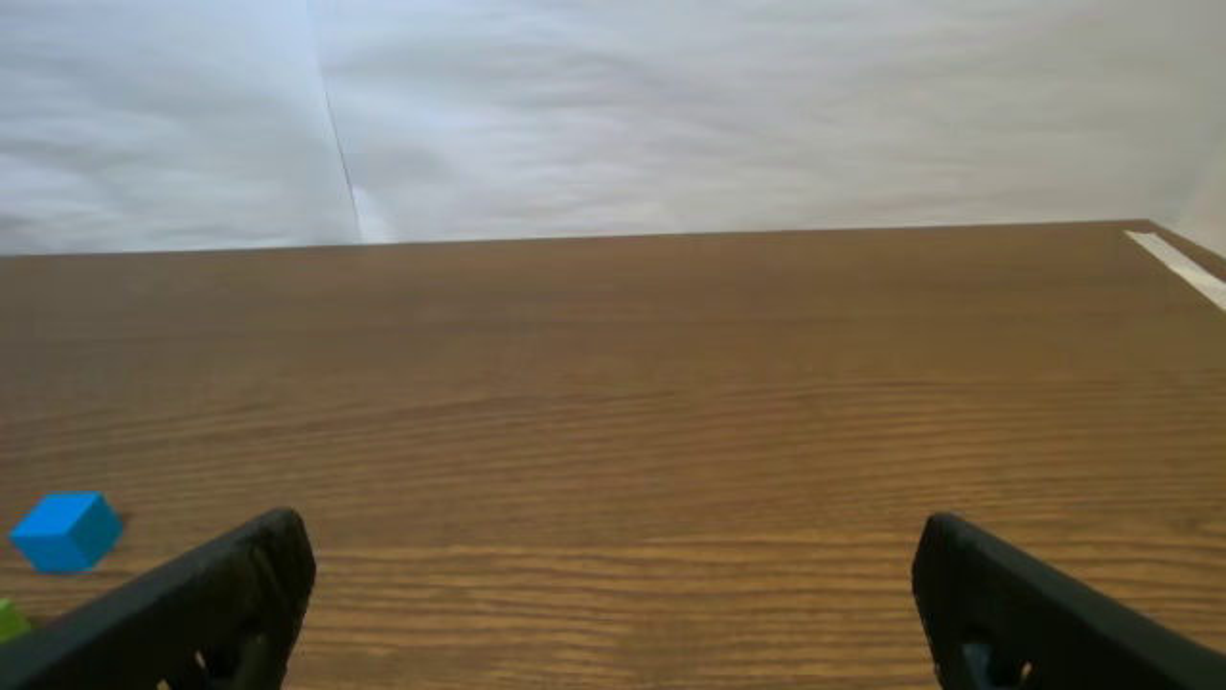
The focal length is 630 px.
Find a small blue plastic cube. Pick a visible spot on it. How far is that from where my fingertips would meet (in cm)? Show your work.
Where the fingertips would meet: at (612, 544), depth ≈ 9.9 cm
Small blue plastic cube: at (66, 535), depth ≈ 29.8 cm
Ahead = object depth − fingertip depth = 29.8 − 9.9 = 19.9 cm
Right of the fingertips ≈ -26.0 cm
Down from the fingertips ≈ 5.7 cm
Total distance = √(ahead² + right² + down²) = √(19.9² + (-26.0)² + 5.7²) = 33.2 cm
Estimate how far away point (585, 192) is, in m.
0.63
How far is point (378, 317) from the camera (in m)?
0.52
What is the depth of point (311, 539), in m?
0.32
